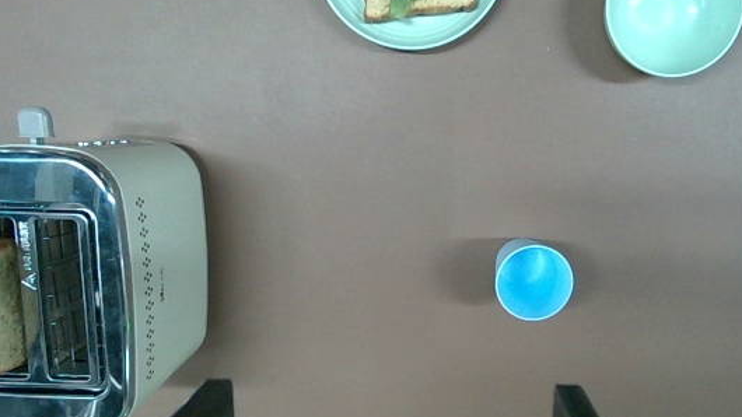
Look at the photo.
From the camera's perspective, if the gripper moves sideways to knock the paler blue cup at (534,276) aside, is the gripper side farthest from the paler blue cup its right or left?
left
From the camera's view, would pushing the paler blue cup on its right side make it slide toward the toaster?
yes
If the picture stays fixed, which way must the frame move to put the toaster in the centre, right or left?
left
